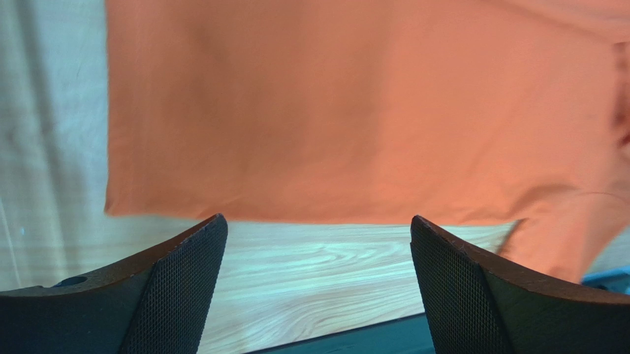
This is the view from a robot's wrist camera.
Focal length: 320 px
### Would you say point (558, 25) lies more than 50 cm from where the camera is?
no

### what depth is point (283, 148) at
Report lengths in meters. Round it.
That's 0.20 m.

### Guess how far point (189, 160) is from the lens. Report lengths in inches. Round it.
The camera is 7 in from point (189, 160).

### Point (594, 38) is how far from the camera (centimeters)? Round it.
Around 28 cm.

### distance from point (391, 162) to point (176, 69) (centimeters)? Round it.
Just about 16 cm.

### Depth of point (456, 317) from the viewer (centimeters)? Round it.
Maybe 10 cm.

